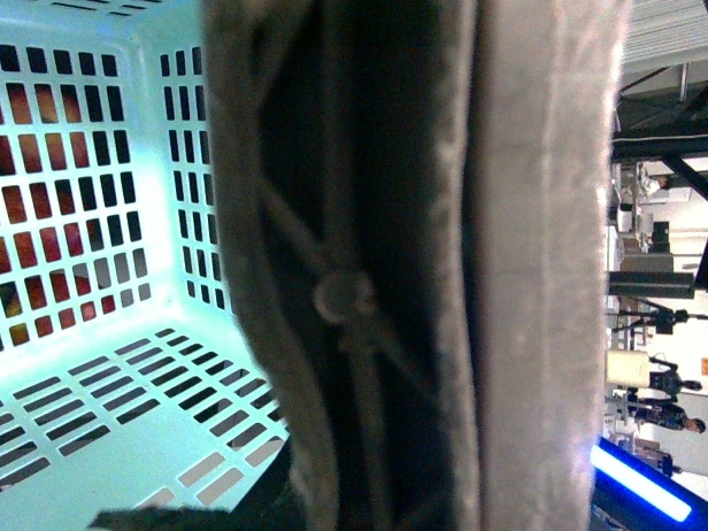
The surface at <145, 71> and the surface at <66, 235> are 11.4 centimeters apart.
The surface at <21, 491> and the surface at <32, 259> are 13.0 centimeters apart.
The surface at <106, 9> and the surface at <130, 440> are 23.5 centimeters apart.
The distance between the lens and the surface at <112, 368> is 29.8 centimeters.
Relative to the camera, the surface at <130, 440> sits at a depth of 24.3 centimeters.
From where the picture was taken, the surface at <32, 259> is about 27.0 centimeters away.
